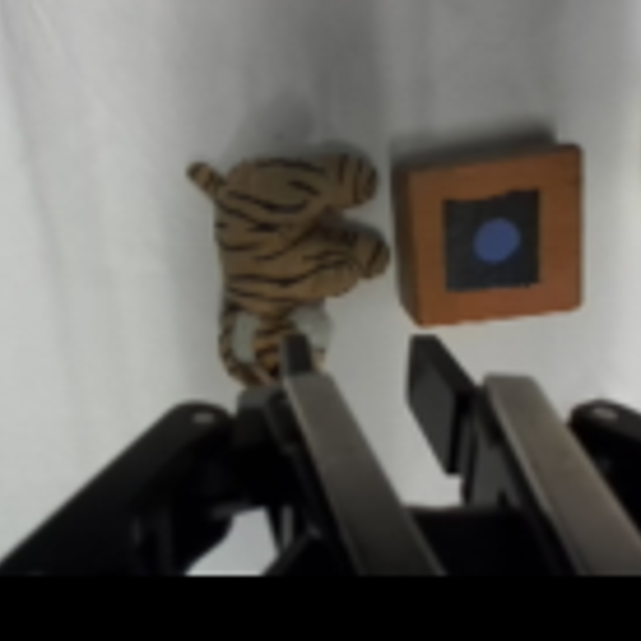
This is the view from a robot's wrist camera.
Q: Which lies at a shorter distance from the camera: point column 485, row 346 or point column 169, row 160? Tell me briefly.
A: Point column 169, row 160 is the nearer one.
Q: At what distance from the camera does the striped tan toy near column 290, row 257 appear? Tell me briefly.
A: Looks like 276 mm.
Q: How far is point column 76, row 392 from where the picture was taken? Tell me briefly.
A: That's 360 mm.
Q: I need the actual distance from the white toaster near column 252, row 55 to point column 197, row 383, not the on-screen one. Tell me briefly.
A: I can't see the white toaster here.
